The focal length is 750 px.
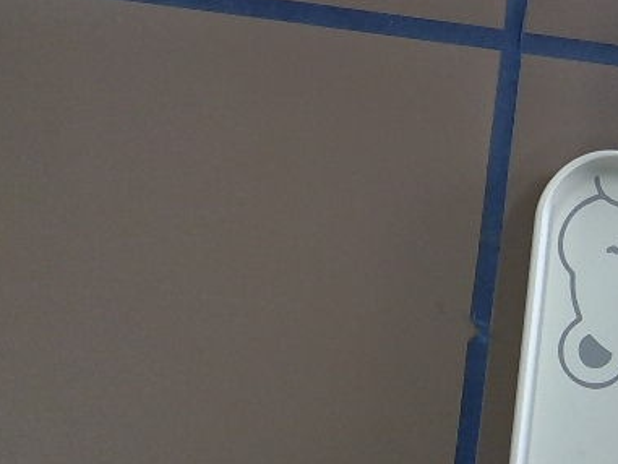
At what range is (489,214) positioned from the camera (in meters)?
0.346

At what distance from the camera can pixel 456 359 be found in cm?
34.7

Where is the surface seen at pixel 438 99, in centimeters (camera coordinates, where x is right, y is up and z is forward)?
(6.0, 6.1, 34.7)

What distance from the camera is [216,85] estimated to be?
1.144 feet

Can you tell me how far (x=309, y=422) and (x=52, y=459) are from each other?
0.116 m

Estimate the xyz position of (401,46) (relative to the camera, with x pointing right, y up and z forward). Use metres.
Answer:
(0.043, 0.086, 0.347)

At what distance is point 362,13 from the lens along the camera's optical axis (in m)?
0.347

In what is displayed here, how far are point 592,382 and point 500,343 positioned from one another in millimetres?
47

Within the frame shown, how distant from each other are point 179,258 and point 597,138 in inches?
7.97

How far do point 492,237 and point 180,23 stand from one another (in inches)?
6.80

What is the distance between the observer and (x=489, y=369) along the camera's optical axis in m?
0.346

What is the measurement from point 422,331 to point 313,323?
5.1 centimetres

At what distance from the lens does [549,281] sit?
1.129 ft

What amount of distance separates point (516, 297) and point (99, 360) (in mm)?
193

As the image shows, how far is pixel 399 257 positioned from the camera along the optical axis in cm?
34.7

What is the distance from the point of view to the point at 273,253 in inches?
13.72

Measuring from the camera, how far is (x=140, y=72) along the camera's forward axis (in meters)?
0.349

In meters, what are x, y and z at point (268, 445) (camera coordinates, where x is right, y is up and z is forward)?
(-0.018, -0.098, 0.349)
